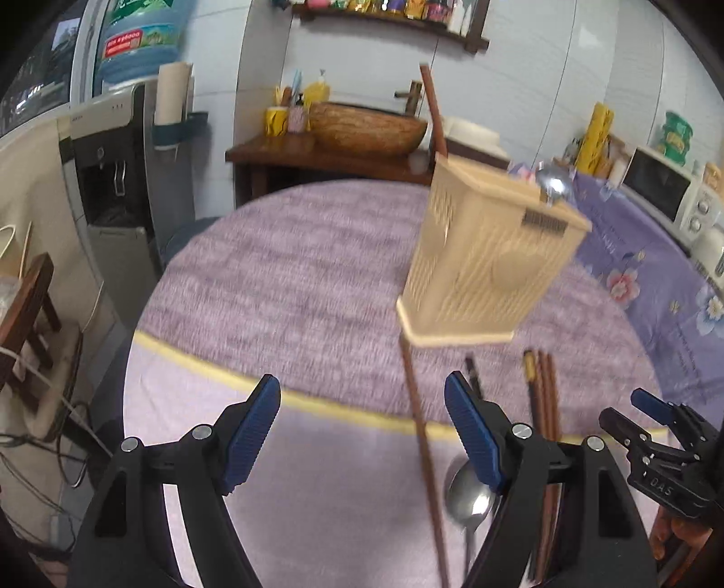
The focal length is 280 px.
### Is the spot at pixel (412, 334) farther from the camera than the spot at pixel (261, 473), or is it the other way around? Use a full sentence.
Comparing how far the spot at pixel (412, 334) and the spot at pixel (261, 473) are from the camera, the farther is the spot at pixel (412, 334).

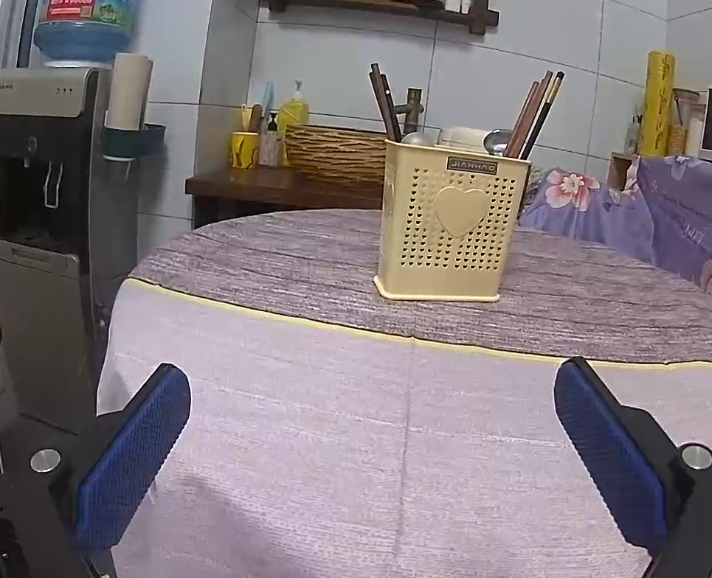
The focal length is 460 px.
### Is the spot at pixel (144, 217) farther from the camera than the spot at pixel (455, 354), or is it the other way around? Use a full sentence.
Comparing how far the spot at pixel (144, 217) and the spot at pixel (455, 354) are from the camera, the farther is the spot at pixel (144, 217).

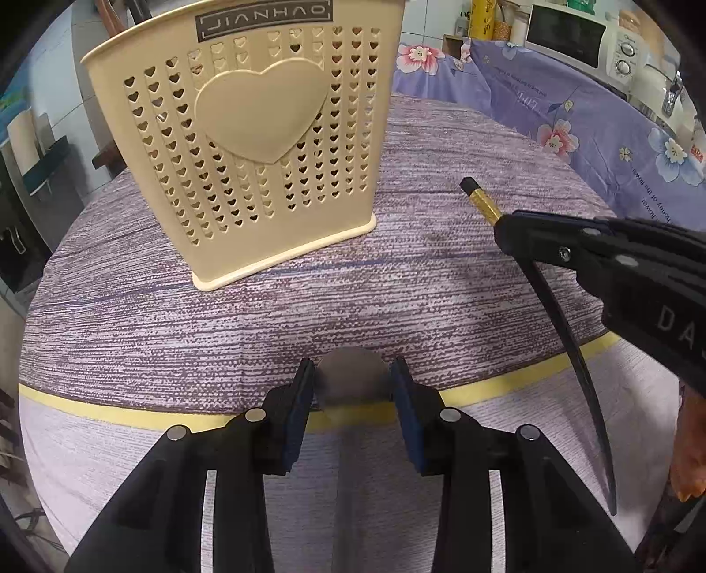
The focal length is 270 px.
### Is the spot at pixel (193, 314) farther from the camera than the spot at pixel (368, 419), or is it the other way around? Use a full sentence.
Comparing how far the spot at pixel (193, 314) and the spot at pixel (368, 419) are from the camera, the farther is the spot at pixel (193, 314).

